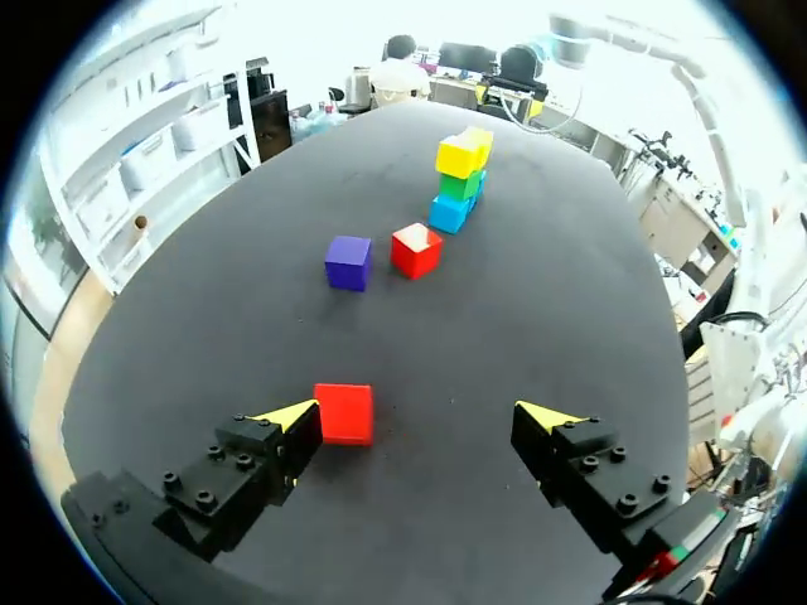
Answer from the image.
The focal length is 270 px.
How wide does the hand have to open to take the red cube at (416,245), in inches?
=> ~1.8 in.
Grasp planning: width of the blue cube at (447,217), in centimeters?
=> ~3.5 cm.
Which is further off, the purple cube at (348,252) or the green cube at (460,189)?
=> The green cube.
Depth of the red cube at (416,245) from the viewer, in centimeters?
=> ~20.4 cm.
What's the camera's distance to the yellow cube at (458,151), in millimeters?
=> ~202 mm.
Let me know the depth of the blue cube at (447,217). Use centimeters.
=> ~25.1 cm.
